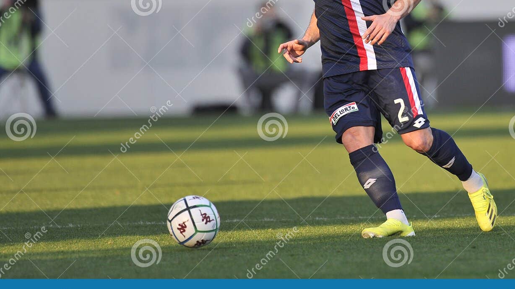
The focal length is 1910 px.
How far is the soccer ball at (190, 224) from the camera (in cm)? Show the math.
Endpoints: (166, 221), (220, 221)
Physical size: about 29.4 cm
Size in pixels = 220 - 166 = 54 px
Depth = focal length * physical size / size in pixels = 1910 * 29.4 / 54 = 1039.9 cm
